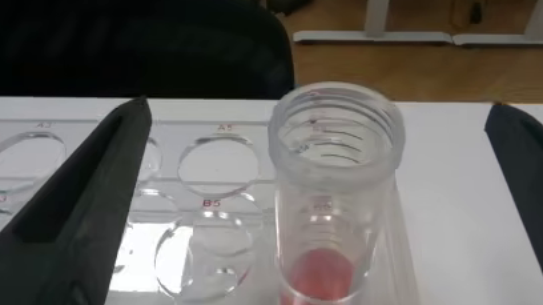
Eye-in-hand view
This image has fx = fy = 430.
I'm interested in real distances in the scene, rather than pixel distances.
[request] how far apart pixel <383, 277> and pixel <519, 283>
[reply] Approximately 0.061 m.
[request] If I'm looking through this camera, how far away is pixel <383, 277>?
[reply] Estimated at 0.195 m.
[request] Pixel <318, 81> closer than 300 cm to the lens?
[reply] Yes
